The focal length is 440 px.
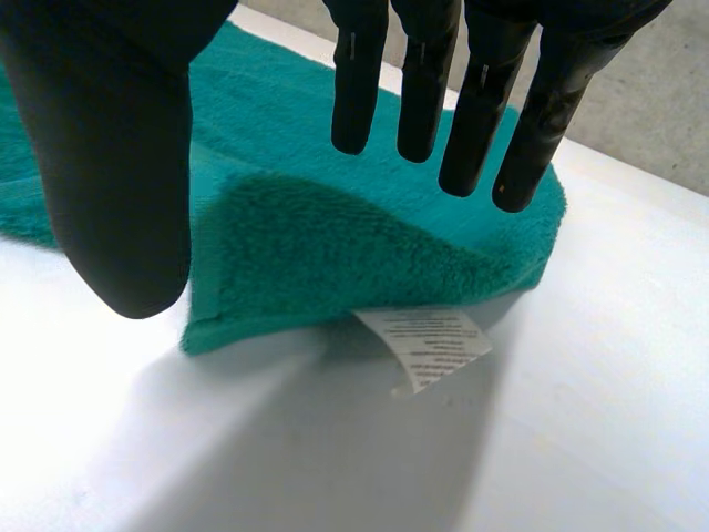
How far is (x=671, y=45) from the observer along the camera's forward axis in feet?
1.65

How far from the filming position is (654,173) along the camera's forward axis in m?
0.56

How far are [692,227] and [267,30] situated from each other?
2.042 ft

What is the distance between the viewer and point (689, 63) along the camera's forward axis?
1.644 ft

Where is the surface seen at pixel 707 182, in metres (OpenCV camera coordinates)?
(0.440, -0.099, 0.533)

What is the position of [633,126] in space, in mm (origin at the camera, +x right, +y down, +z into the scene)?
(360, -173, 551)

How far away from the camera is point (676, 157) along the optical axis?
21.26 inches

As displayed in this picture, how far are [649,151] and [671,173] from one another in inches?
1.53

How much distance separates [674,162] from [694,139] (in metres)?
0.03

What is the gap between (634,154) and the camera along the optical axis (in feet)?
1.84

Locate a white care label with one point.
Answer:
[428,345]

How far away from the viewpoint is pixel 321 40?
0.71m

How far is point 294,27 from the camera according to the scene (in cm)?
73.4

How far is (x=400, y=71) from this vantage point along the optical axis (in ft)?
2.18
